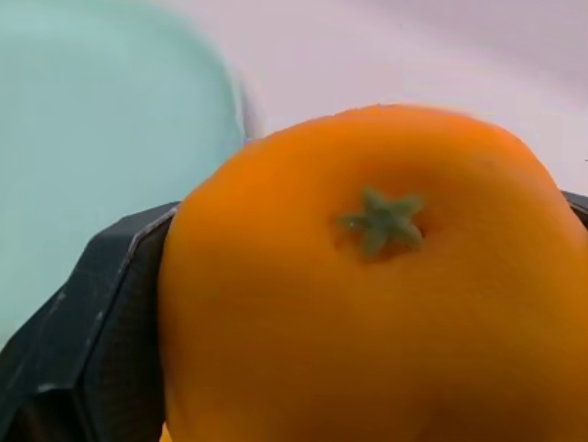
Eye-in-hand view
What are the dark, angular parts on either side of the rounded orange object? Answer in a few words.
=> Gripper jaws
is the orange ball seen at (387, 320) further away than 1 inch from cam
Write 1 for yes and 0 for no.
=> 1
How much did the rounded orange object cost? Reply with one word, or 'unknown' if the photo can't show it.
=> Unknown
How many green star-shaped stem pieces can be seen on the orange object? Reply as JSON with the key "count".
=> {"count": 1}
